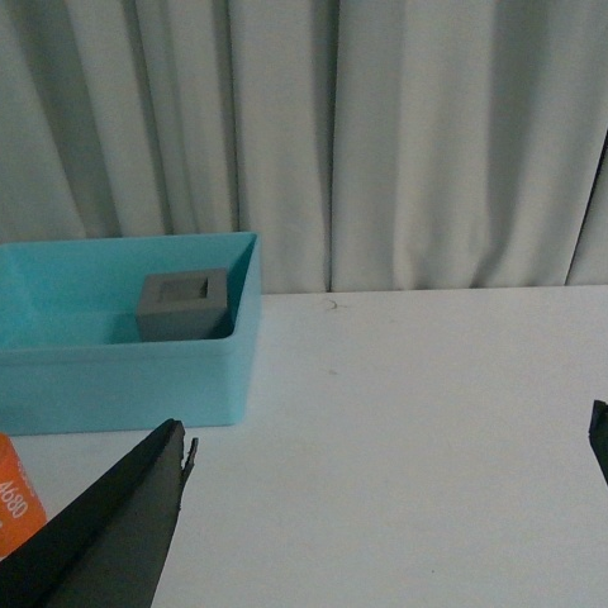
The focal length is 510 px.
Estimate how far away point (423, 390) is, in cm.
51.2
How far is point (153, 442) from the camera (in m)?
0.088
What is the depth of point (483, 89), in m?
0.552
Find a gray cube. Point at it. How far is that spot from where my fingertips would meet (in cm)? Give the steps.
Where the fingertips would meet: at (367, 423), depth ≈ 10.0 cm
Gray cube: at (181, 304), depth ≈ 50.2 cm
Ahead = object depth − fingertip depth = 50.2 − 10.0 = 40.2 cm
Right of the fingertips ≈ -15.3 cm
Down from the fingertips ≈ -2.8 cm
Straight-line distance = √(ahead² + right² + down²) = √(40.2² + (-15.3)² + (-2.8)²) = 43.1 cm
